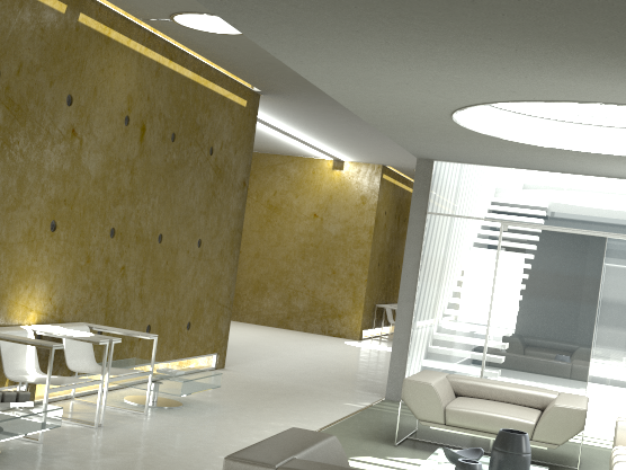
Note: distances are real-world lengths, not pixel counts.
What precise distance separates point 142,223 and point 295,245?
31.9 feet

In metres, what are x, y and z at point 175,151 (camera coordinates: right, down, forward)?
(-1.36, -0.82, 9.86)

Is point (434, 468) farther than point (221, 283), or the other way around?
point (221, 283)

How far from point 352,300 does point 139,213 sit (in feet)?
32.0

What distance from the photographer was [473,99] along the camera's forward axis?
6976mm

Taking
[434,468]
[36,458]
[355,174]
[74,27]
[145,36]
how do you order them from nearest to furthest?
[36,458] < [434,468] < [74,27] < [145,36] < [355,174]

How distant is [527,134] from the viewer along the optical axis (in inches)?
344

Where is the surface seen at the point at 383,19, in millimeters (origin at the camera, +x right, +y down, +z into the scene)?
(349, -1069, 5012)

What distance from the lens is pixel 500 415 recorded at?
8.07m

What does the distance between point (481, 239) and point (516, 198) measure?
570mm

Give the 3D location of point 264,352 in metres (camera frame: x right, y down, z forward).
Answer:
(-0.71, 1.69, 14.32)

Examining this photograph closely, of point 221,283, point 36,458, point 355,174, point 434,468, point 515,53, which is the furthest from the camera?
point 355,174

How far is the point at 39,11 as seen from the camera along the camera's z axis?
733cm

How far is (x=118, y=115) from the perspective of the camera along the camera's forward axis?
8667 millimetres

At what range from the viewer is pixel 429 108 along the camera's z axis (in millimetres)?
7610

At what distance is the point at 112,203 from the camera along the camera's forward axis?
28.7ft

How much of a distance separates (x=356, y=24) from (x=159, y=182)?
15.6 feet

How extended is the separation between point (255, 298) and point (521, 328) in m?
9.08

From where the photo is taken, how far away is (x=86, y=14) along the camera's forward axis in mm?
7953

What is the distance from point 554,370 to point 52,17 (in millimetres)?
6265

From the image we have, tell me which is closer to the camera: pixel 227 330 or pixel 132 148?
pixel 132 148

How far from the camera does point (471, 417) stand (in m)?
8.10

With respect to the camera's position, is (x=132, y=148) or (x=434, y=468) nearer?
(x=434, y=468)
